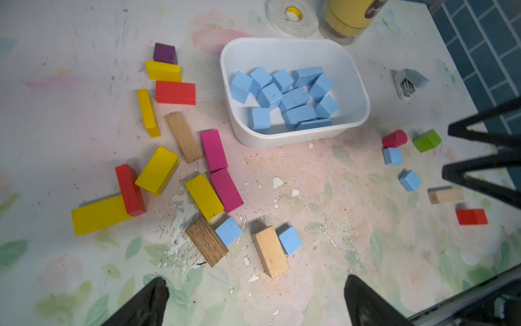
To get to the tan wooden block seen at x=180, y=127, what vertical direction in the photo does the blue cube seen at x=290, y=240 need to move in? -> Up
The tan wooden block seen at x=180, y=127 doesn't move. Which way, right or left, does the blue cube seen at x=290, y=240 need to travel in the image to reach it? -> Left
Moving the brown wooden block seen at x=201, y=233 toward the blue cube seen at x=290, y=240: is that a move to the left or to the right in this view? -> Right
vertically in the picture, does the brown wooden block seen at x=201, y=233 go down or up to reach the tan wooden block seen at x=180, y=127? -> Up
